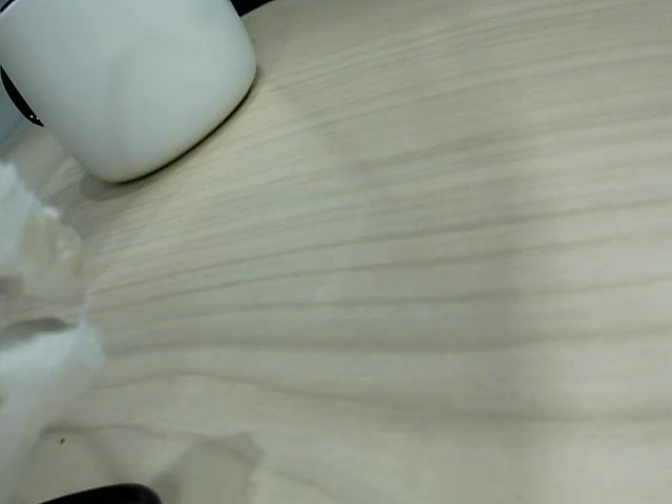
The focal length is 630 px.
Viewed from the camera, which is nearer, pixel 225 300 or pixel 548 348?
pixel 548 348

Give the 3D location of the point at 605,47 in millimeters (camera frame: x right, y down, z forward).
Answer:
(57, -52, 130)

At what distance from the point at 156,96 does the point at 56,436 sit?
0.107 metres

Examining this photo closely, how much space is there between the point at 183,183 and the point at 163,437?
9.6cm

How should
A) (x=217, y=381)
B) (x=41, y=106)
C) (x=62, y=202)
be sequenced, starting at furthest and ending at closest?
(x=62, y=202), (x=41, y=106), (x=217, y=381)

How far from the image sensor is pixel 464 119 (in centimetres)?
13.3

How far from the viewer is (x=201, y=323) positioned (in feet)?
0.417

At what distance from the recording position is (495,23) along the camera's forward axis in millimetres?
164

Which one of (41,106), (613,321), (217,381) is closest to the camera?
(613,321)

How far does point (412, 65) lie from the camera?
6.47 inches

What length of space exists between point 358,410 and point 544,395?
0.029 meters

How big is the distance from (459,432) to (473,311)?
0.82 inches

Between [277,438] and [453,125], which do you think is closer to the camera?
[277,438]

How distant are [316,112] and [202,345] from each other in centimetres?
7.8

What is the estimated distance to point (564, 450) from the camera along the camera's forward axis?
0.235ft

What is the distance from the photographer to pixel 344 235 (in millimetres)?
124

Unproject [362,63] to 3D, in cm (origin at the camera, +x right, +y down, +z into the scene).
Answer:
(-0.1, -6.1, 18.1)

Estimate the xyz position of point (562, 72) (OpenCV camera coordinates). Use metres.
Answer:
(0.045, -0.044, 0.130)

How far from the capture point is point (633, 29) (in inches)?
5.16

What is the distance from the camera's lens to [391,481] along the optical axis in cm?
8.1

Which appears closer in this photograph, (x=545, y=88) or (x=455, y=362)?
(x=455, y=362)

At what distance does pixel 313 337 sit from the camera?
0.108 metres
